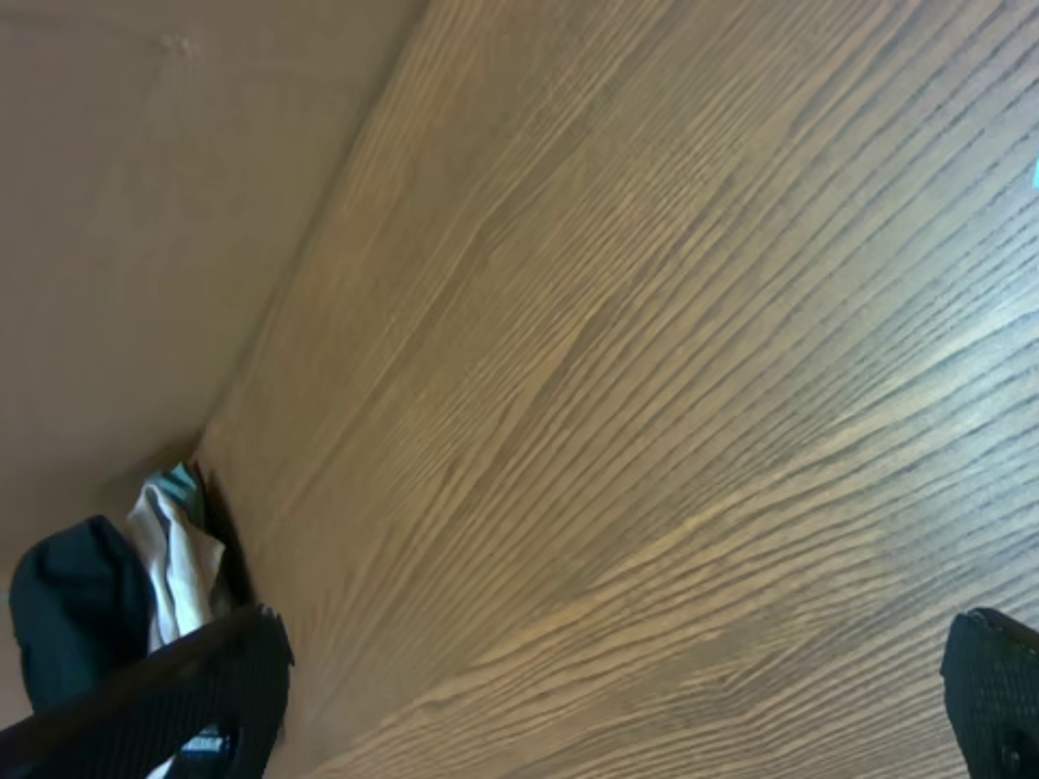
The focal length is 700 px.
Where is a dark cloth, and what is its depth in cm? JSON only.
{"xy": [81, 585], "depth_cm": 64.6}
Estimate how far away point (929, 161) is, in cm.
26.6
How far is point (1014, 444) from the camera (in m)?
0.254
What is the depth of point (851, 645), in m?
0.300
